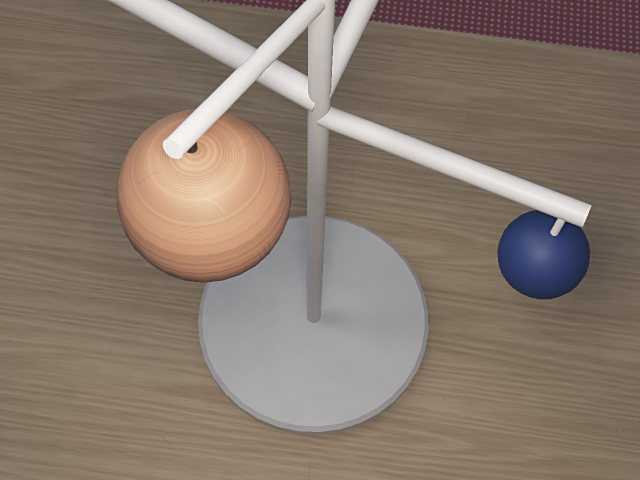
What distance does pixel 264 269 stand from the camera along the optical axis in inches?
24.74

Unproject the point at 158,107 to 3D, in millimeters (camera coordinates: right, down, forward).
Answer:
(-126, -103, 702)

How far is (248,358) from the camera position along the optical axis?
23.64 inches

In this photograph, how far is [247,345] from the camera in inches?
23.79

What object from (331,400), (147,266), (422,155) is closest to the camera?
(422,155)

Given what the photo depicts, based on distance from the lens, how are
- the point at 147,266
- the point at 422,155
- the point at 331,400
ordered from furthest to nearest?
the point at 147,266, the point at 331,400, the point at 422,155

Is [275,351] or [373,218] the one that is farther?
[373,218]

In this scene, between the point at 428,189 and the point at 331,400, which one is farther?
the point at 428,189

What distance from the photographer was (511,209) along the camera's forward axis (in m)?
0.668

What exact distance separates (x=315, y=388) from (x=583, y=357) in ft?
0.612

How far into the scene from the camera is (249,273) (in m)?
0.627

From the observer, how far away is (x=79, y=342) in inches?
24.33

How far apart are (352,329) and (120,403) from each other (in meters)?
0.162

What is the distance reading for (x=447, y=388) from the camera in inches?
23.94

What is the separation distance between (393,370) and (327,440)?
2.49 inches

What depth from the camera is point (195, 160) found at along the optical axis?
26.9 centimetres

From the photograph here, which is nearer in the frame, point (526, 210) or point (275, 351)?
point (275, 351)

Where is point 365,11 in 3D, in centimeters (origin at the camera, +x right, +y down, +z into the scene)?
(1.9, -9.5, 37.5)

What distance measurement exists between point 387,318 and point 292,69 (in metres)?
0.273

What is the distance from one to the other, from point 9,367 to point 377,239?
267mm

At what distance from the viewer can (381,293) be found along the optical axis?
62.2 cm

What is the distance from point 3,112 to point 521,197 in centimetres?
47.5

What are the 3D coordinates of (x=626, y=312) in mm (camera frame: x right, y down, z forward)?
(215, 51, 634)
